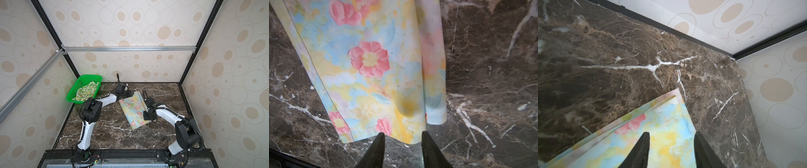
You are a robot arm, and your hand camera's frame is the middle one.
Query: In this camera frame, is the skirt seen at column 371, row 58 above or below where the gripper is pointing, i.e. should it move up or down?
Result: up
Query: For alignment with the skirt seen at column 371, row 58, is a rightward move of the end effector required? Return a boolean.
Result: false
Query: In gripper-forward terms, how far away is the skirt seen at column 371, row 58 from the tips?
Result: 0.059 m
